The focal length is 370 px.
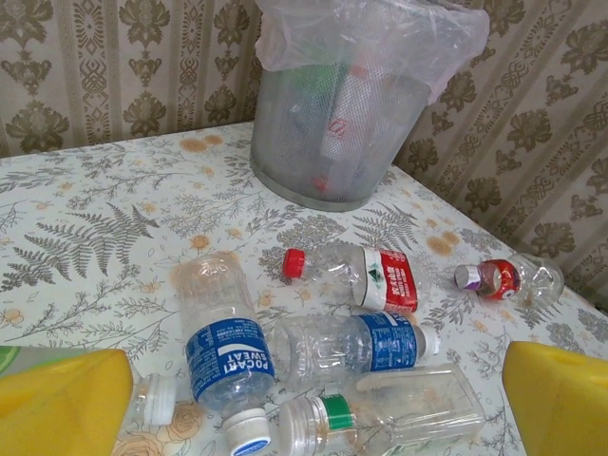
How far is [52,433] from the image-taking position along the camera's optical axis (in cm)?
7.0

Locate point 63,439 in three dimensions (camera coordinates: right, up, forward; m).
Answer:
(-0.048, -0.041, 0.072)

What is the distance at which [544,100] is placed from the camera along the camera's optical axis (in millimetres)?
588

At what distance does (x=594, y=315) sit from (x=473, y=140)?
34.5 centimetres

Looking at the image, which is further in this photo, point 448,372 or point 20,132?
point 20,132

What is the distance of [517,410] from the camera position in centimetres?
8.8

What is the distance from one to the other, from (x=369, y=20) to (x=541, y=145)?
1.396ft

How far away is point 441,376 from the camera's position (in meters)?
0.32

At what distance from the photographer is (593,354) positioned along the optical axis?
480 millimetres

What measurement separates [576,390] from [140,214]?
44.6 cm

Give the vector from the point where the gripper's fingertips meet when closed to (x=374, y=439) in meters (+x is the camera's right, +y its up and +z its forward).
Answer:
(0.049, -0.124, 0.183)

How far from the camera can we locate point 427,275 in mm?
508

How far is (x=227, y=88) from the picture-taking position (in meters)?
0.65

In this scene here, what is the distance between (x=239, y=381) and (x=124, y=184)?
12.49 inches

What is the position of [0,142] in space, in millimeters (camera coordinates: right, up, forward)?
(-372, 104, 444)

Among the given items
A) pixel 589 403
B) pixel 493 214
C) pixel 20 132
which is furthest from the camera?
pixel 493 214

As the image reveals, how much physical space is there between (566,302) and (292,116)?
48.9 cm

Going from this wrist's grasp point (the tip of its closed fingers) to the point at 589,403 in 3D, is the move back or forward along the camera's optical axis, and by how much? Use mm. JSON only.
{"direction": "back", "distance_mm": 29}

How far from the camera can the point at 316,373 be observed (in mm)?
301

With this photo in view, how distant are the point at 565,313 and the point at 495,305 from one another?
4.90 inches

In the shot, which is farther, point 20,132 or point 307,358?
point 20,132

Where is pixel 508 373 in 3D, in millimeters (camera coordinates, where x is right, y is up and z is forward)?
(50, -36, 91)

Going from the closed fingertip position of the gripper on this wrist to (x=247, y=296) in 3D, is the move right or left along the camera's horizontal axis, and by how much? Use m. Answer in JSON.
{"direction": "left", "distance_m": 0.056}

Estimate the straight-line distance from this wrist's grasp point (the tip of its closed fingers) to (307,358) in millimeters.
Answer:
216

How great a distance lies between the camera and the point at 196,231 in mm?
441

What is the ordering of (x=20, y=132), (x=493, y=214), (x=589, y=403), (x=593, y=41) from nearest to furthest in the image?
(x=589, y=403), (x=20, y=132), (x=593, y=41), (x=493, y=214)

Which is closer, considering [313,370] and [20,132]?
[313,370]
